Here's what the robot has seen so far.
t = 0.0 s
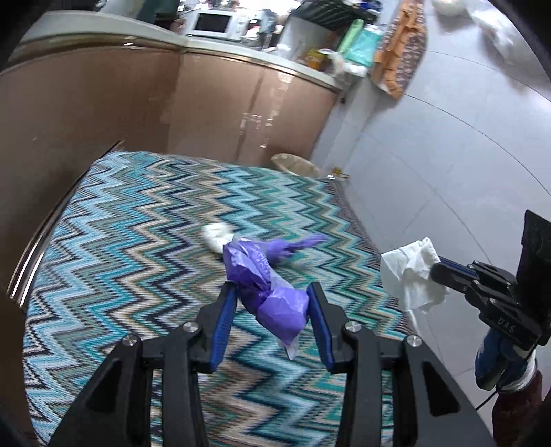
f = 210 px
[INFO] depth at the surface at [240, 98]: 983 millimeters.
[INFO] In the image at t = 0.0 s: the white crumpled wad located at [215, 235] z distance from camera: 268 millimeters.
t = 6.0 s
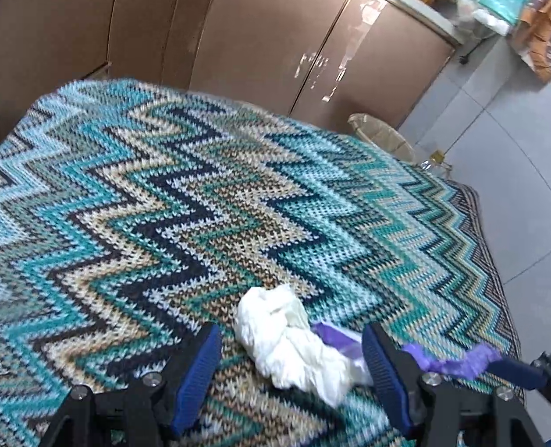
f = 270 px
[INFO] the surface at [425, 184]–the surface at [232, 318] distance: 297 millimeters.
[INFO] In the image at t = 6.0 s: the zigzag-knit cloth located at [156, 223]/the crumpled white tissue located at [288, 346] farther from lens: The zigzag-knit cloth.
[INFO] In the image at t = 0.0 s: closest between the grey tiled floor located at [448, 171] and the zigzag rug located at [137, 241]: The zigzag rug.
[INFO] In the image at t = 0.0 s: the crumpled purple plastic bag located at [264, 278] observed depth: 112 millimeters.
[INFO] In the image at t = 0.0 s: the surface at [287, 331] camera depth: 104 millimeters.
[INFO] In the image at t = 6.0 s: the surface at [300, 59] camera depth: 885 millimeters.
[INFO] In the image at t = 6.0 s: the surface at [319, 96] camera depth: 1002 millimeters.
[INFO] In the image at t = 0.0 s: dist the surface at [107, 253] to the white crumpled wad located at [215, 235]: 152 millimeters.
